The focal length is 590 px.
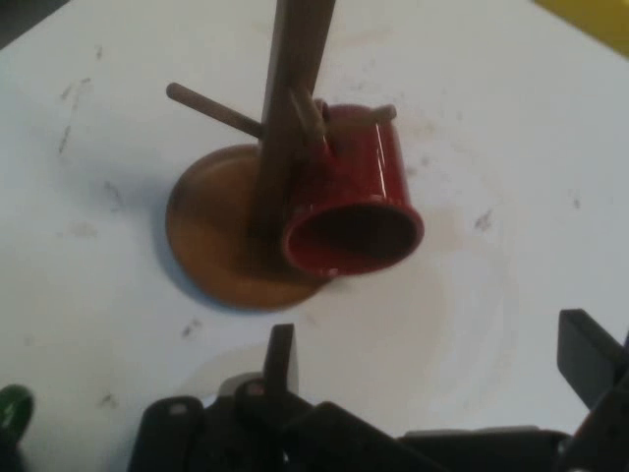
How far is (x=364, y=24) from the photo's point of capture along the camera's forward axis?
625 mm

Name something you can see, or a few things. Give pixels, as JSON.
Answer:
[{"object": "red mug", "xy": [354, 211]}]

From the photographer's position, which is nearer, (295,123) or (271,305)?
(295,123)

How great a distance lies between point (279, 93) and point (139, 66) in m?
0.27

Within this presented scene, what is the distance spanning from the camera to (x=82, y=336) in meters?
0.42

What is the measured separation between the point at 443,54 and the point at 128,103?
325mm

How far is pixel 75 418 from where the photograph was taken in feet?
1.31

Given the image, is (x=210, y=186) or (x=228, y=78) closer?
(x=210, y=186)

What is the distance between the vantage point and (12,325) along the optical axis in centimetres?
41.8

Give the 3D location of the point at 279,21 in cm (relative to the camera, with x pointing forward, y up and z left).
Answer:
(29.5, 10.6, 1.8)

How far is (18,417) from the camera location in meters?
0.36

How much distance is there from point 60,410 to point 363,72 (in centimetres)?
40.5

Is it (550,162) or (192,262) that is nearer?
(192,262)

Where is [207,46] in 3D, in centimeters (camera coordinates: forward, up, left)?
(56.9, 18.0, 10.2)

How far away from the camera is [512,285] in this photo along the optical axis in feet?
1.70

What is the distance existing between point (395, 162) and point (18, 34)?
1.195 ft

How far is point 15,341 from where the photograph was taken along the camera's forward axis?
414 millimetres

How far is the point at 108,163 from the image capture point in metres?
0.49
